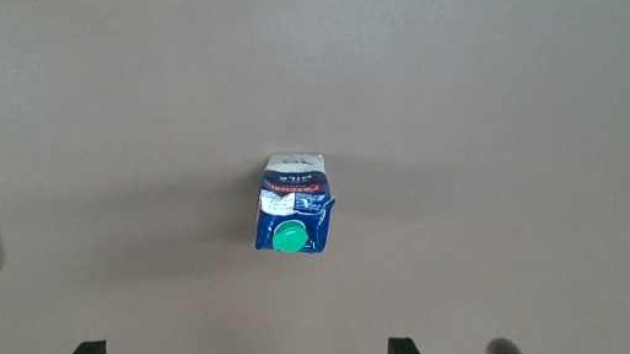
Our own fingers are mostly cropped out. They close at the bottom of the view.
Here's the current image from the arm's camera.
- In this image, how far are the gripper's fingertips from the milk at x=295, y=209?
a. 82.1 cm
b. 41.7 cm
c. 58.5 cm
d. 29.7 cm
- d
